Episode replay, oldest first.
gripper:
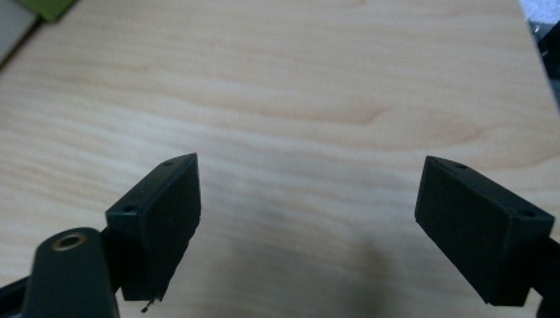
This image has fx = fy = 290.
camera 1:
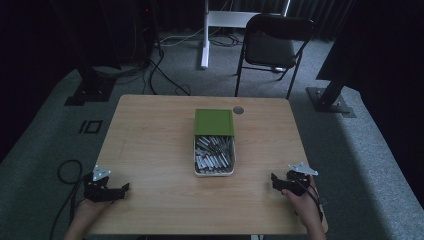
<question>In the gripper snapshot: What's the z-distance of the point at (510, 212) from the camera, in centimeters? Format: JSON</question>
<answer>{"answer_cm": 6.4}</answer>
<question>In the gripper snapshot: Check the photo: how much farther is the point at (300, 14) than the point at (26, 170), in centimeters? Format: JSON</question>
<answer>{"answer_cm": 6.0}</answer>
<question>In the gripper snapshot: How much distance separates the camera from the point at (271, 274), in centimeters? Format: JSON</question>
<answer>{"answer_cm": 12.0}</answer>
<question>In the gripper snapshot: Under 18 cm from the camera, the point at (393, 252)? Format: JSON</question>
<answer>{"answer": true}</answer>
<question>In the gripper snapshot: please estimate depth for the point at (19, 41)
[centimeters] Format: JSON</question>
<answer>{"answer_cm": 18.0}</answer>
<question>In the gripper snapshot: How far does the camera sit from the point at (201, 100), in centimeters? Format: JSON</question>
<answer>{"answer_cm": 16.0}</answer>
